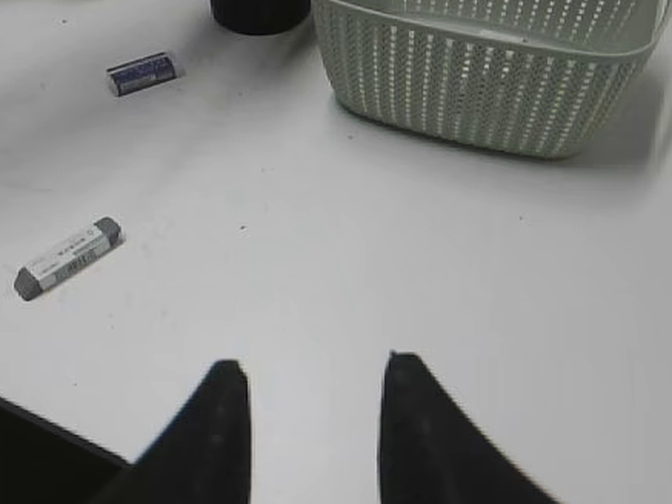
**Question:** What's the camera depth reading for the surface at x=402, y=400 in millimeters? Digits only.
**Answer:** 102

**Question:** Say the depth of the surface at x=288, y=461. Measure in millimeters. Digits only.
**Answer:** 352

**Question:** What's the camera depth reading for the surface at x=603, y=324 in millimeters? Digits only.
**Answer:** 399

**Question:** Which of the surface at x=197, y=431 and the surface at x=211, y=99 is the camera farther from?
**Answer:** surface at x=211, y=99

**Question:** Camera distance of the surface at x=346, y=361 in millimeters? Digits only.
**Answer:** 385

